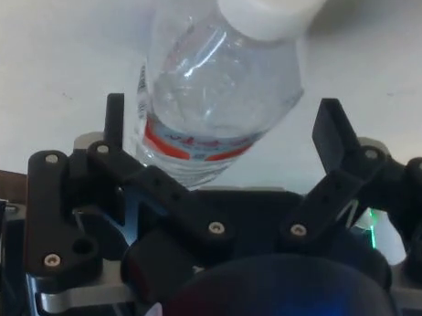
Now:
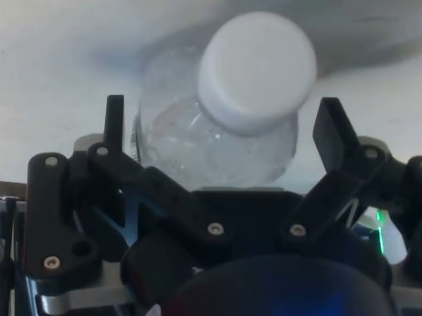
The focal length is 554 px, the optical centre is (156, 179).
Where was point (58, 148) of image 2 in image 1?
[55, 127]
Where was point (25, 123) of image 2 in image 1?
[26, 92]
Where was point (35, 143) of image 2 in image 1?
[33, 120]
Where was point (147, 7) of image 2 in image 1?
out of view
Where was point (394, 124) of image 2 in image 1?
[388, 102]
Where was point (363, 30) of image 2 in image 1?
out of view
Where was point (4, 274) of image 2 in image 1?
out of view
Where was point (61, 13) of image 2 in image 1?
out of view
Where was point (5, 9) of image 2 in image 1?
out of view
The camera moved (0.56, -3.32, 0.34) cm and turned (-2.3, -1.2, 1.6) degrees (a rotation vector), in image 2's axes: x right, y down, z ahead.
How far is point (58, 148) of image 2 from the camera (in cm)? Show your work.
In image 1: (55, 127)
Lens distortion: small
Without the rotation = (55, 127) rotated by (2.3, 1.2, -1.6) degrees = (65, 107)
Shift in y = 107 - 148 = -41 px
Pixels from centre = 107 - 179 = -72 px
Depth = (focal length · move down - pixels from centre · move ahead) / shift = (554 · (-3.32) - (-72) · 0.34) / (-41) = (-1839.28 - (-24.48)) / (-41) = -1814.8 / (-41) = 44.3 cm
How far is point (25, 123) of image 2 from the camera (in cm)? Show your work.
In image 1: (26, 92)
Lens distortion: small
Without the rotation = (26, 92) rotated by (2.3, 1.2, -1.6) degrees = (35, 73)
Shift in y = 73 - 123 = -50 px
Pixels from centre = 73 - 179 = -106 px
Depth = (focal length · move down - pixels from centre · move ahead) / shift = (554 · (-3.32) - (-106) · 0.34) / (-50) = (-1839.28 - (-36.04)) / (-50) = -1803.24 / (-50) = 36.1 cm
